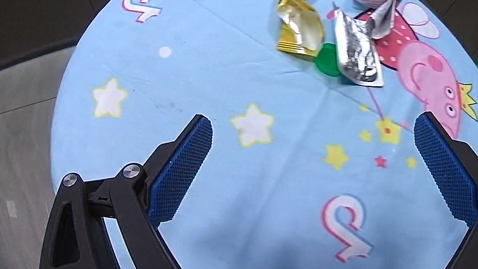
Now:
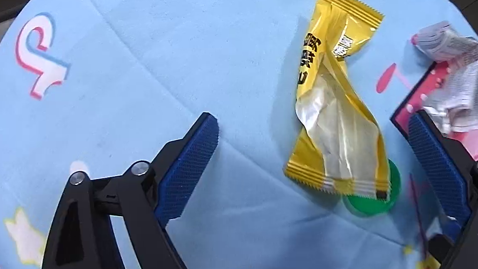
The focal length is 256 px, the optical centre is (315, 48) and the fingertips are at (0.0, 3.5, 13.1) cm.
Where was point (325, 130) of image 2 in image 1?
[295, 25]
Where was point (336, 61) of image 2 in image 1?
out of view
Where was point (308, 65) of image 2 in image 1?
out of view
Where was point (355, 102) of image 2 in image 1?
[310, 14]
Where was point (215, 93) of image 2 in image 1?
[238, 16]
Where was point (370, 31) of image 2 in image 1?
out of view
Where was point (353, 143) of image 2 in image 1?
[311, 35]
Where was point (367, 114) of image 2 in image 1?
[317, 20]
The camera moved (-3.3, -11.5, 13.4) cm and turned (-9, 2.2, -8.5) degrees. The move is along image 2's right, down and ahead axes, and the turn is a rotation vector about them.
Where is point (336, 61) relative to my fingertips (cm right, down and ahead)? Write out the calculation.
Match in image 1: out of view, so can't triangulate
Depth by eye ≈ 13.7 cm
Right of the camera = (x - centre x) · depth / focal length = (336 - 315) · 13.7 / 256 = 1.1 cm
Down from the camera = (y - centre y) · depth / focal length = (61 - 48) · 13.7 / 256 = 0.7 cm
From the fingertips = (right, down, depth) - fingertips = (1.1, 0.7, 13.7) - (0.0, 3.5, 13.1) = (1.1, -2.8, 0.6) cm
Would closing now pinch that exact spot? no
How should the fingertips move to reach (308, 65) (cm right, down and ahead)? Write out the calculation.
Match in image 1: out of view, so can't triangulate
Depth by eye ≈ 13.5 cm
Right of the camera = (x - centre x) · depth / focal length = (308 - 315) · 13.5 / 256 = -0.4 cm
Down from the camera = (y - centre y) · depth / focal length = (65 - 48) · 13.5 / 256 = 0.9 cm
From the fingertips = (right, down, depth) - fingertips = (-0.4, 0.9, 13.5) - (0.0, 3.5, 13.1) = (-0.4, -2.6, 0.4) cm
Would closing now pinch that exact spot? no
